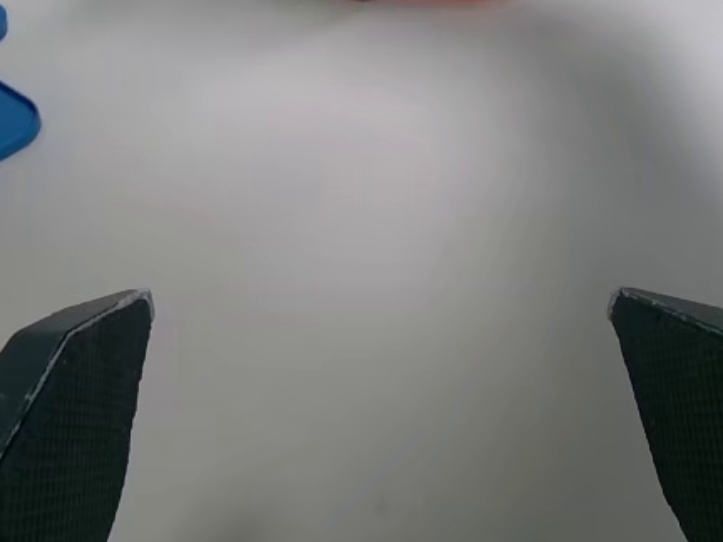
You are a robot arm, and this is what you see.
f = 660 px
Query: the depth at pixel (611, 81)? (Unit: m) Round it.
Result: 0.30
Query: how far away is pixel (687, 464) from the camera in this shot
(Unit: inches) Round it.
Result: 3
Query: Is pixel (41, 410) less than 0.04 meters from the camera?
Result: no
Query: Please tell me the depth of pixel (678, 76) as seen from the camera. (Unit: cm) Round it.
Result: 31
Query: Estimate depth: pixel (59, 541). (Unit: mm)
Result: 66
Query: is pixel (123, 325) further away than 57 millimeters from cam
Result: yes
